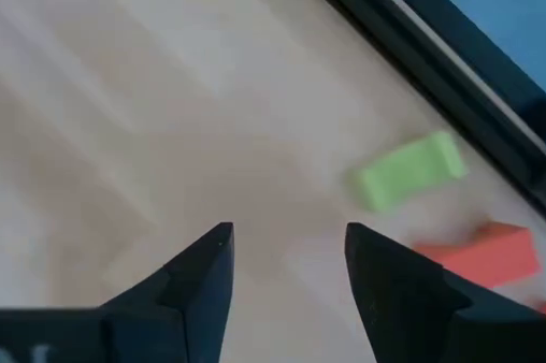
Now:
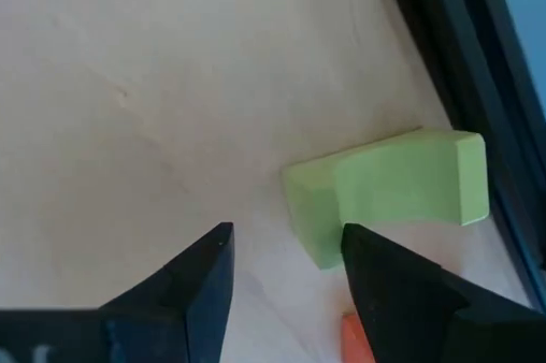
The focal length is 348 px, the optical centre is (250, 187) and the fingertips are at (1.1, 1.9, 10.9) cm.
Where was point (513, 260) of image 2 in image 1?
[519, 192]
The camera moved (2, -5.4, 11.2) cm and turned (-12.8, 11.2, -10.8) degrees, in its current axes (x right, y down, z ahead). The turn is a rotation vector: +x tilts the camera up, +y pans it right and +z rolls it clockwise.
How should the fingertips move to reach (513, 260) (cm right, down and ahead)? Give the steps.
In image 1: (519, 192)
Lens distortion: small
Without the rotation = (519, 192) rotated by (12.8, -11.2, 10.8) degrees = (427, 157)
Shift in y = 157 - 260 = -103 px
Pixels from centre = 157 - 187 = -30 px
Depth = (focal length · move down - pixels from centre · move ahead) / shift = (348 · (-5.4) - (-30) · 11.2) / (-103) = (-1879.2 - (-336)) / (-103) = -1543.2 / (-103) = 15.0 cm
Right of the camera ≈ 11.5 cm
Down from the camera ≈ 3.2 cm
Offset = (right, down, depth) - fingertips = (11.5, 3.2, 15.0) - (1.1, 1.9, 10.9) = (10.4, 1.3, 4.1) cm
Between the fingers? no
